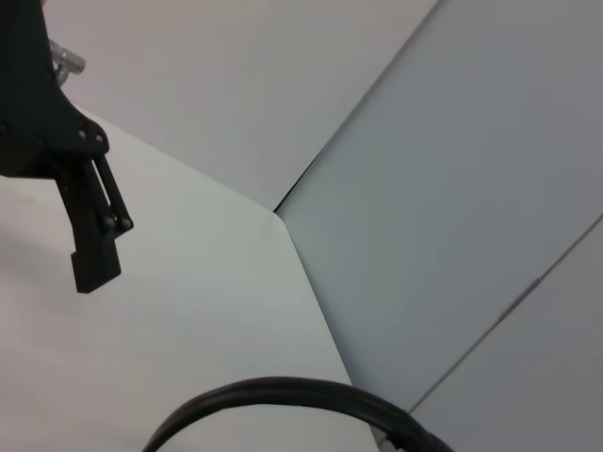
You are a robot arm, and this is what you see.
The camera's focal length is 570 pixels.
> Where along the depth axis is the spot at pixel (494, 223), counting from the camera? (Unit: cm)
52.1
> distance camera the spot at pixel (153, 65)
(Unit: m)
0.670
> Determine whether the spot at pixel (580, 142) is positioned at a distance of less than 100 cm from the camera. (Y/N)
Y.
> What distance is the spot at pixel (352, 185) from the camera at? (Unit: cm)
71.5
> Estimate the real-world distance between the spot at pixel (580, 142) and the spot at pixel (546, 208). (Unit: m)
0.062
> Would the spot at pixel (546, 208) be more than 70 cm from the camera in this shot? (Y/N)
N.
